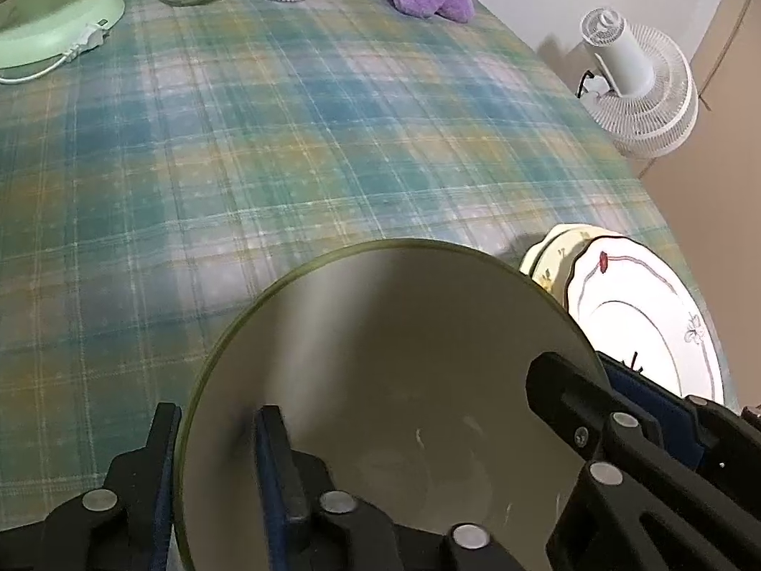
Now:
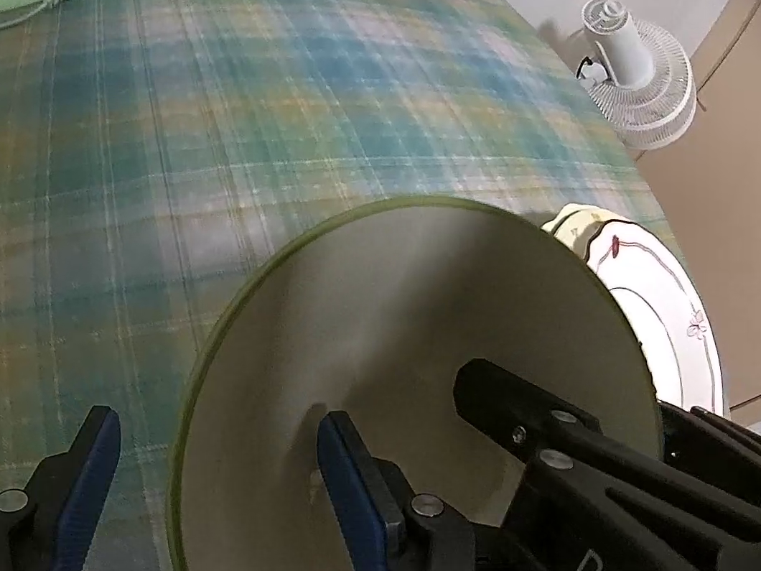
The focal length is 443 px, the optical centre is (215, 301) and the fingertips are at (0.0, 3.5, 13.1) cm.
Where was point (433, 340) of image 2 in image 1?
[411, 363]
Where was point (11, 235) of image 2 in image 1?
[44, 278]
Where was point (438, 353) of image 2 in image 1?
[415, 375]
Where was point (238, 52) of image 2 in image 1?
[245, 101]
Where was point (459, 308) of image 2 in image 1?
[429, 335]
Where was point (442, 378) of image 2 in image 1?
[417, 397]
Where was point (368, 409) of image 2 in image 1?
[354, 426]
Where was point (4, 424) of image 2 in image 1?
[41, 444]
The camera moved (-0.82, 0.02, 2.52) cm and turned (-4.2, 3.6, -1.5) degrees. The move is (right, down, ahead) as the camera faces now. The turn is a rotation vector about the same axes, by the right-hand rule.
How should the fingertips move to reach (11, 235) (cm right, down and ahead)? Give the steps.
Same point in image 1: (44, 278)
Lens distortion: too large to triangulate
Depth by eye ~ 19.9 cm
Right of the camera ~ -10.0 cm
Down from the camera ~ -3.2 cm
From the fingertips = (right, down, depth) - fingertips = (-10.0, -3.2, 19.9) - (0.0, 3.5, 13.1) = (-10.0, -6.7, 6.8) cm
Between the fingers? no
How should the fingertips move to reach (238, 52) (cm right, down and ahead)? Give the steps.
Same point in image 1: (245, 101)
Lens distortion: large, but it mostly cancels out here
With the camera's turn undone = (245, 101) rotated by (4.2, -3.6, 1.5) degrees = (224, 62)
Parallax in x = 224 - 238 = -14 px
Pixels from centre = 224 - 215 = 9 px
Depth = (focal length * move right - pixels from centre * move ahead) / parallax = (443 * (-0.82) - 9 * 2.52) / (-14) = (-363.26 - 22.68) / (-14) = -385.94 / (-14) = 27.6 cm
Right of the camera ~ 1.6 cm
Down from the camera ~ -17.5 cm
From the fingertips = (right, down, depth) - fingertips = (1.6, -17.5, 27.6) - (0.0, 3.5, 13.1) = (1.6, -21.0, 14.5) cm
Between the fingers? no
